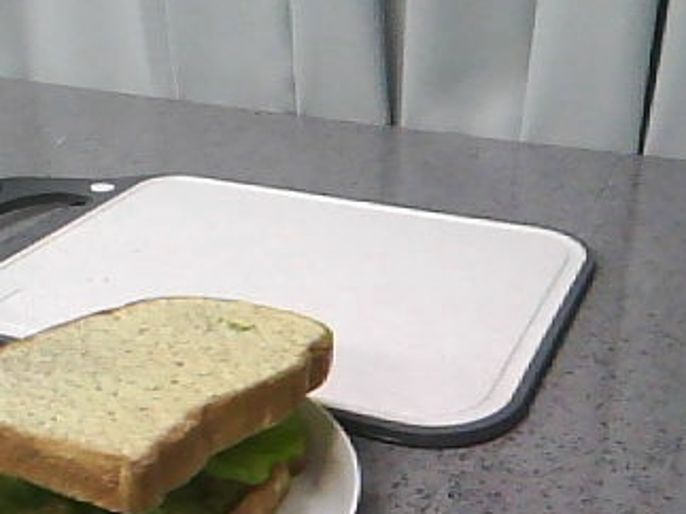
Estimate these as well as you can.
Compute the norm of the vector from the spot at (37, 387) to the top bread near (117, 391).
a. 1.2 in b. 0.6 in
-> a
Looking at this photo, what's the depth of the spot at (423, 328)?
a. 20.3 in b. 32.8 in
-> a
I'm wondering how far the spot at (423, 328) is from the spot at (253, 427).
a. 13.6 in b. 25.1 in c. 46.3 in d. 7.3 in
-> d
